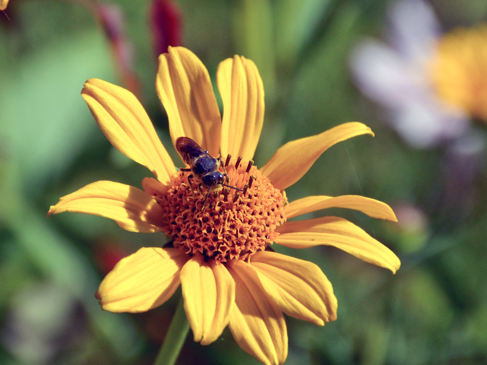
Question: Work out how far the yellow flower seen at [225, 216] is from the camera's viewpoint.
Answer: 0.127 m

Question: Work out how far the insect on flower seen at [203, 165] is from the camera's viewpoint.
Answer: 0.124 m

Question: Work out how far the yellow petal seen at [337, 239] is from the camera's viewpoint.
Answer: 0.121 m

